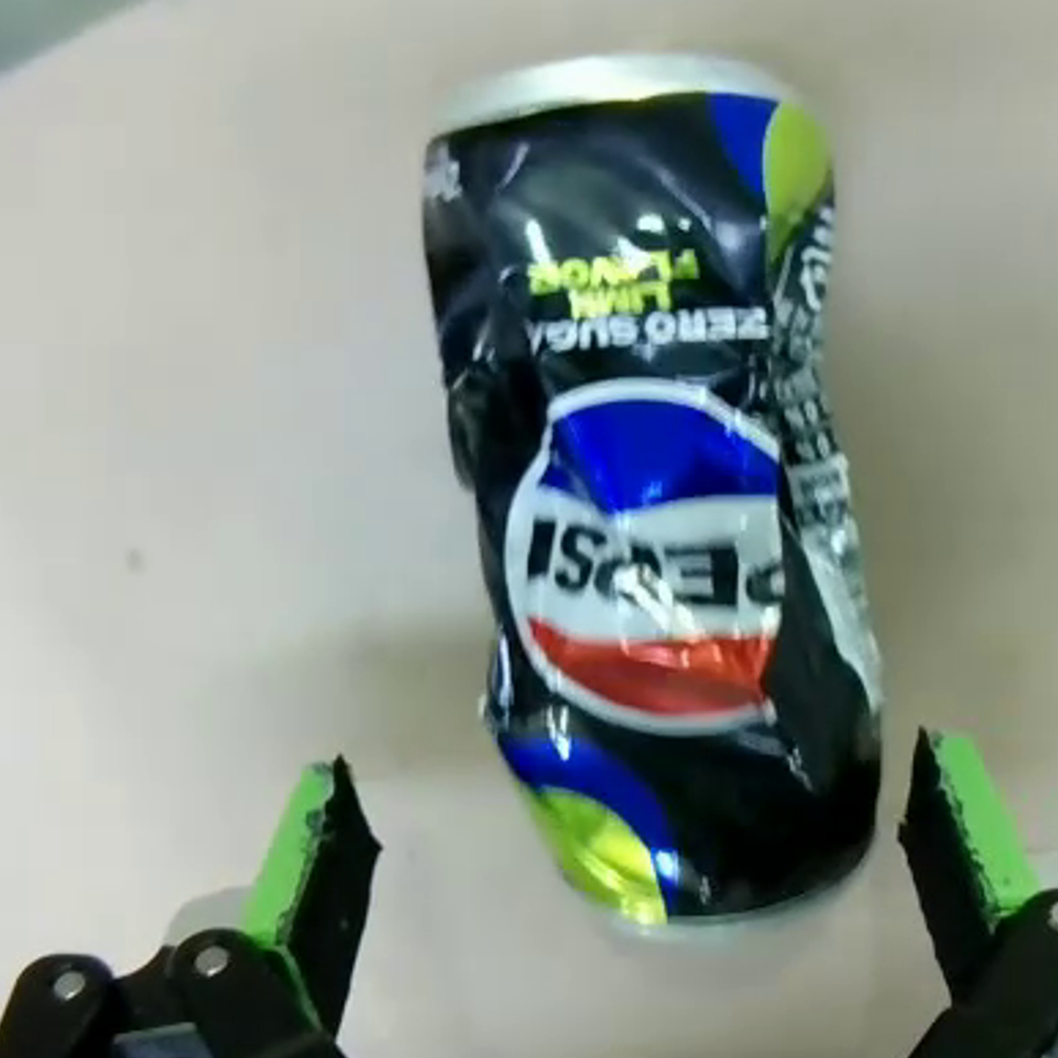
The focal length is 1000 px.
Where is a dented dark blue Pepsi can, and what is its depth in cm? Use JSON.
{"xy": [627, 206], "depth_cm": 10.8}
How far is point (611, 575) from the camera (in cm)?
12.1
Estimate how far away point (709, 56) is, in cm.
14.4
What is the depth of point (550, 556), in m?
0.124
